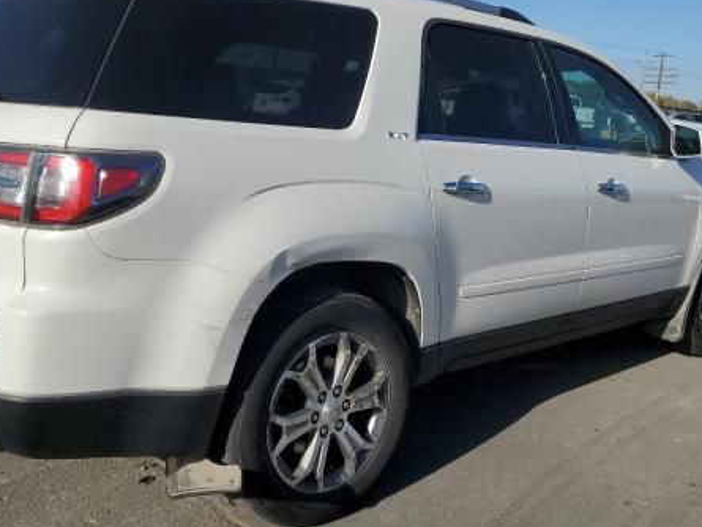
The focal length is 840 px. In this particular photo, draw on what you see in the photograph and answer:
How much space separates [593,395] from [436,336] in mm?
1618

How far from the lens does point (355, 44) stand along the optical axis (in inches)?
121

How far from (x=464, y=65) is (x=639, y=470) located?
188cm

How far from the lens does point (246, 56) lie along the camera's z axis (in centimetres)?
273

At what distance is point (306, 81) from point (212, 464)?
134 centimetres

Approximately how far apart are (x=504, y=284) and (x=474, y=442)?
2.53 ft

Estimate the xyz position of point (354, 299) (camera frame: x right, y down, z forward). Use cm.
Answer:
(1, 12, 296)

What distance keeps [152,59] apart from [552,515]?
2.21 metres

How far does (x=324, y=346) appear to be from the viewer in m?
2.94

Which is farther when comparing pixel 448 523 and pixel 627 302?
pixel 627 302

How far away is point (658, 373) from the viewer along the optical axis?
5021mm

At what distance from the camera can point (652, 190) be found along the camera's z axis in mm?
4434

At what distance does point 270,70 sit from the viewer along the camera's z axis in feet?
9.14

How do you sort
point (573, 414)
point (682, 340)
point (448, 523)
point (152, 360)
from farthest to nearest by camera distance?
point (682, 340), point (573, 414), point (448, 523), point (152, 360)

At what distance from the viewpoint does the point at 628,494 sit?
348 centimetres

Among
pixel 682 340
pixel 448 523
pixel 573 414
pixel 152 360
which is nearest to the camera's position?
pixel 152 360

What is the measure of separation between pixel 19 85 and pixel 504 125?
2042 millimetres

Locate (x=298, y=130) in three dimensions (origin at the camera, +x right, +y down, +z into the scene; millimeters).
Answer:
(-174, -445, 2783)

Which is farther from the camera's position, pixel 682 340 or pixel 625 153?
pixel 682 340

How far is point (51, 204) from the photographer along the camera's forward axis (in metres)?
2.29

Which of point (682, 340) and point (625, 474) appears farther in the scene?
point (682, 340)

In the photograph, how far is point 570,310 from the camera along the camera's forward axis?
406 centimetres

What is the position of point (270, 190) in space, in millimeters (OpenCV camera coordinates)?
(-254, -232, 2635)
